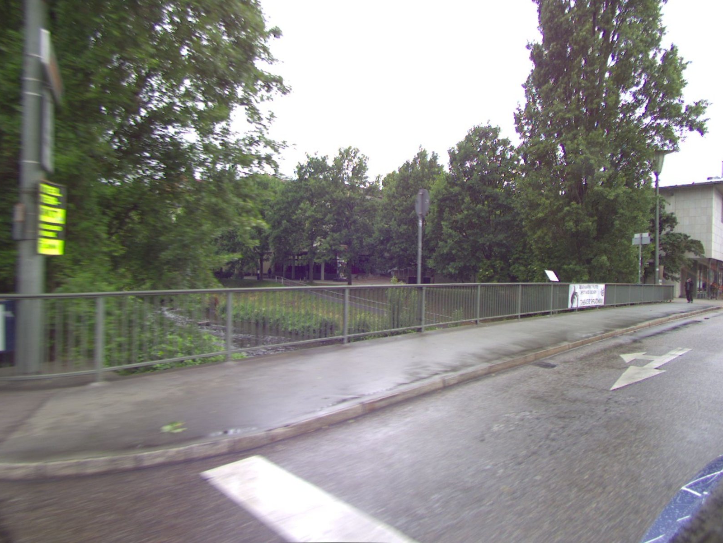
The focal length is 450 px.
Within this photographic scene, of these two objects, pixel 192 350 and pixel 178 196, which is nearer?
pixel 178 196

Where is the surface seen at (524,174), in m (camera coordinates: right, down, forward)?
(12.01, -6.87, 33.82)

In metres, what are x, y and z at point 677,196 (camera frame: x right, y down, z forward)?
(28.08, -6.42, 41.66)

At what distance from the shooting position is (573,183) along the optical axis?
28.1 metres

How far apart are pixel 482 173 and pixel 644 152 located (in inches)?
391

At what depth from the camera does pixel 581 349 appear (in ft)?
29.7

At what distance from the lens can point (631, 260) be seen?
2669 cm

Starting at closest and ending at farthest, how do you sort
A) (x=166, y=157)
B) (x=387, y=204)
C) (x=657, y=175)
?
(x=166, y=157), (x=657, y=175), (x=387, y=204)

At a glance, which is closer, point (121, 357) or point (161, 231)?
point (161, 231)

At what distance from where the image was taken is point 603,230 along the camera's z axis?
103 ft

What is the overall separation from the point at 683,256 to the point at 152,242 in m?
43.6

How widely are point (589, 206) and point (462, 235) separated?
8409 millimetres

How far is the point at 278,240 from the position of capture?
5106 centimetres

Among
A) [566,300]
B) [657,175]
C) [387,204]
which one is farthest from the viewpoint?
[387,204]

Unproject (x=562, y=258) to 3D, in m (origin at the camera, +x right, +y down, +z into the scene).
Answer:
(13.46, -0.85, 30.91)

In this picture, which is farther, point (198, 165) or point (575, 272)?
point (575, 272)

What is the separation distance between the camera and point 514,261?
3413cm

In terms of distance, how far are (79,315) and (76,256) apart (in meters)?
1.70

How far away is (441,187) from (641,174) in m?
12.9

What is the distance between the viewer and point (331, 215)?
45.0 m

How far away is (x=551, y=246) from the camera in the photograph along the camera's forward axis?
104ft

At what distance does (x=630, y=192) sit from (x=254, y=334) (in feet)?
92.3

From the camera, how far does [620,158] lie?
28.7 m
